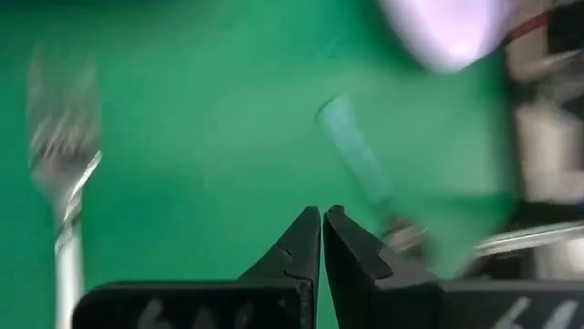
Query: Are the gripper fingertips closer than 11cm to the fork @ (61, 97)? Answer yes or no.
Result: No
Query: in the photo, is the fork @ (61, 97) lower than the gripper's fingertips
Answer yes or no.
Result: No
